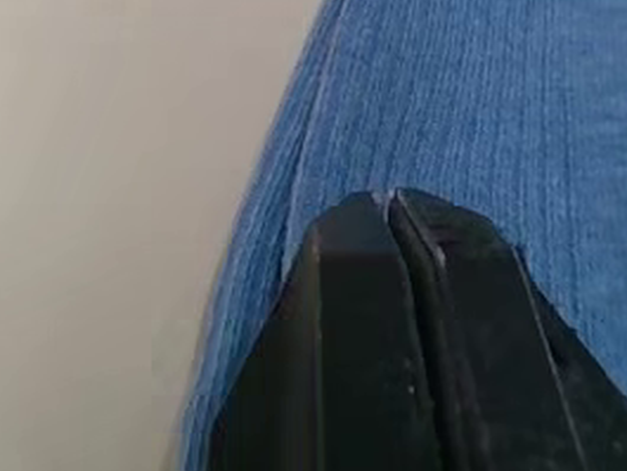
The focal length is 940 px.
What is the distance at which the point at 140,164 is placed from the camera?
127mm

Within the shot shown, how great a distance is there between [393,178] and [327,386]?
0.057m

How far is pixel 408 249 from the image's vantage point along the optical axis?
0.261 ft

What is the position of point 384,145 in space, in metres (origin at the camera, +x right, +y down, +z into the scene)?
(0.009, -0.012, 0.120)

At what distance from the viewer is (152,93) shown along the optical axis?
5.26 inches

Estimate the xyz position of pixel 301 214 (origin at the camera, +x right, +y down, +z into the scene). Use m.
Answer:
(-0.001, -0.003, 0.116)

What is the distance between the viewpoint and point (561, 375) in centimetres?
6.9

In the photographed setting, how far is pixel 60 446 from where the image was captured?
0.111 m

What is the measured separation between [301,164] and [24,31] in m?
0.053

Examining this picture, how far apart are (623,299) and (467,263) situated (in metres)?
0.044

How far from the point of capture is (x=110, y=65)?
0.137m

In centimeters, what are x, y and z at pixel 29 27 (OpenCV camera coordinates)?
(-4.4, -3.2, 14.1)

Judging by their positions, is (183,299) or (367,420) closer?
(367,420)

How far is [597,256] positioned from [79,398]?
65mm

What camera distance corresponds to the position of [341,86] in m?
0.125

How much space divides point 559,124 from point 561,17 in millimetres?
20

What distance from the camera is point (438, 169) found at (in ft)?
0.390

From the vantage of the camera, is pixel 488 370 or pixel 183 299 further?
pixel 183 299

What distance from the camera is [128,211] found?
0.408 feet
